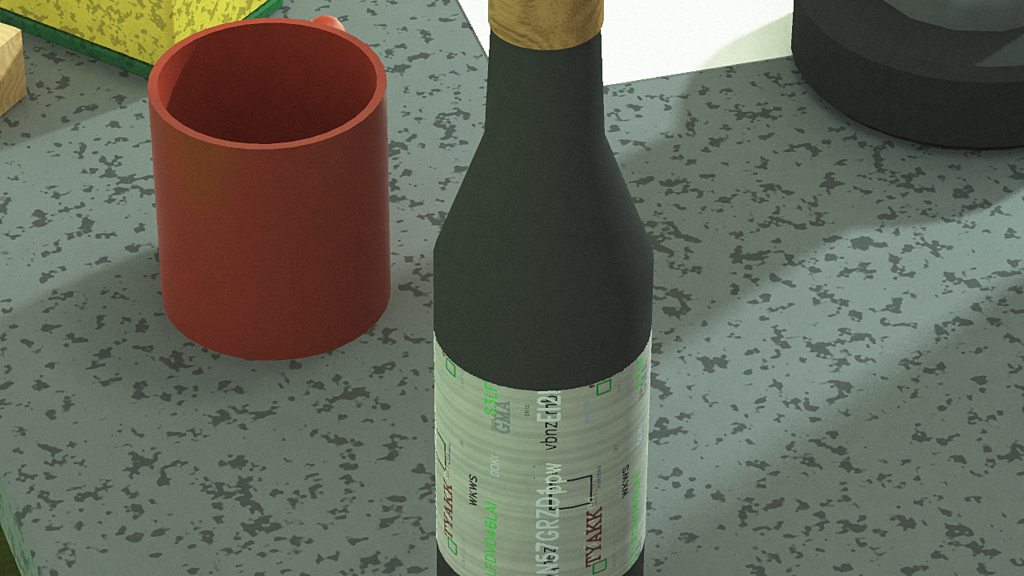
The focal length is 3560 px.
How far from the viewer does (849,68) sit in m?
1.248

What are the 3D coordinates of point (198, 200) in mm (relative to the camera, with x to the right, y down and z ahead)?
(-99, -28, 1122)

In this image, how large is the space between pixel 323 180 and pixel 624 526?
0.590 ft

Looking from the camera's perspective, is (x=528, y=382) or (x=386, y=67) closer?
(x=528, y=382)

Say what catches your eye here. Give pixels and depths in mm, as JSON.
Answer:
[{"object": "mug", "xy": [274, 209], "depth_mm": 1116}]

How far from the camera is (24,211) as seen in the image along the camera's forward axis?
121.8cm

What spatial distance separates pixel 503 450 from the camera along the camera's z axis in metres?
0.969

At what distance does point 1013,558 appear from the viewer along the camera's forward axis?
1076 mm

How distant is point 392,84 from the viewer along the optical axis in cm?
128.2

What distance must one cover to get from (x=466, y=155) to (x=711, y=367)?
5.70 inches

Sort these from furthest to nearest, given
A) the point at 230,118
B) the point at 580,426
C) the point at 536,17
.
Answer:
the point at 230,118 > the point at 580,426 > the point at 536,17

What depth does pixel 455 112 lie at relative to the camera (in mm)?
1268

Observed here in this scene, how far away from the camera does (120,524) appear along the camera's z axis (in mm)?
1087

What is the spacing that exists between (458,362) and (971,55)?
33.7 cm

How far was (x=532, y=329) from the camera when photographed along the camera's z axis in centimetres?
94.2

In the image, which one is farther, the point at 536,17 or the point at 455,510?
the point at 455,510

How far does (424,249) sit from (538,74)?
294mm

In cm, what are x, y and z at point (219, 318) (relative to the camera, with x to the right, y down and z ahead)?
(-9.4, 1.0, 114.6)
